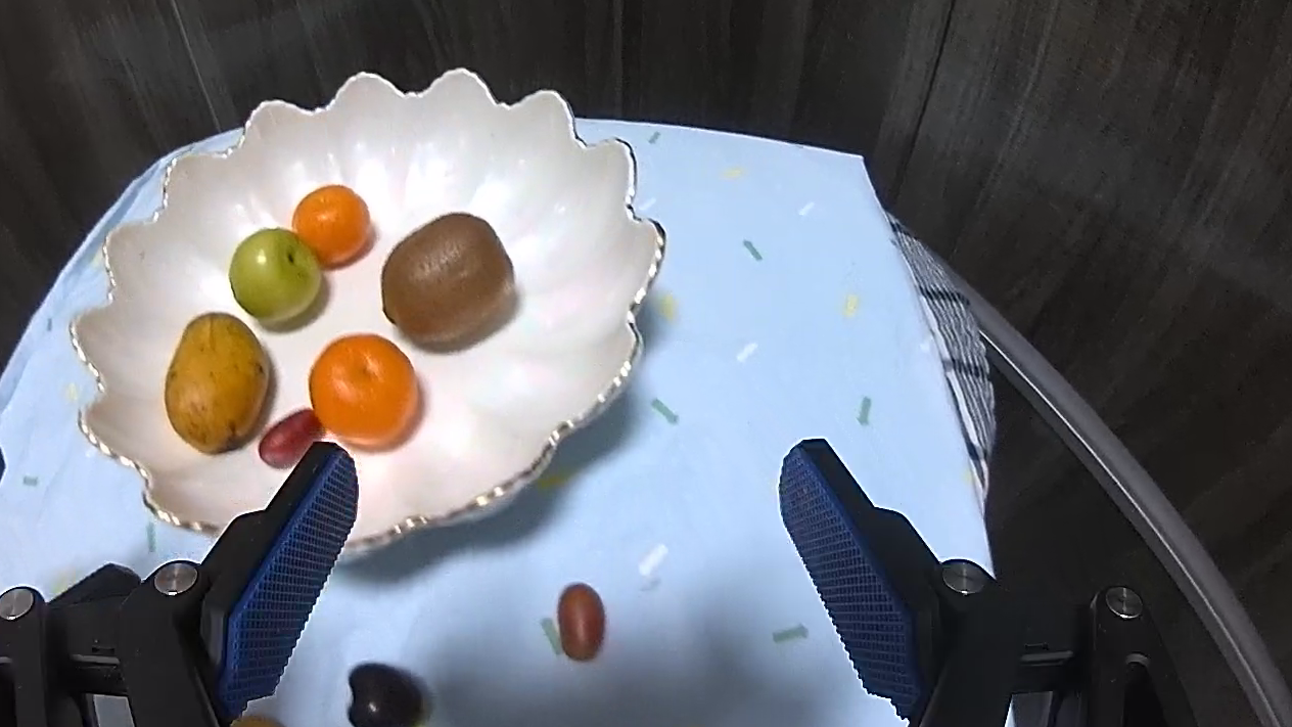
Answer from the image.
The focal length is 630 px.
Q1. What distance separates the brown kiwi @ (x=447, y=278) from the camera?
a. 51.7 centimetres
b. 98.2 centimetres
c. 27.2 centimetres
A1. c. 27.2 centimetres

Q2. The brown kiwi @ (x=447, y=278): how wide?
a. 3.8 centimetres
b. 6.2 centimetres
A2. b. 6.2 centimetres

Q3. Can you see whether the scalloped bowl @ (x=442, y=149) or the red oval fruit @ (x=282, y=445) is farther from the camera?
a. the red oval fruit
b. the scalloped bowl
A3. b. the scalloped bowl

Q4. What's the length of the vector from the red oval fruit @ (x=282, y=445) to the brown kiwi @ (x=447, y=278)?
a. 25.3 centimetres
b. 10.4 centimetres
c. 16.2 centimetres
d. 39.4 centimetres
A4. b. 10.4 centimetres

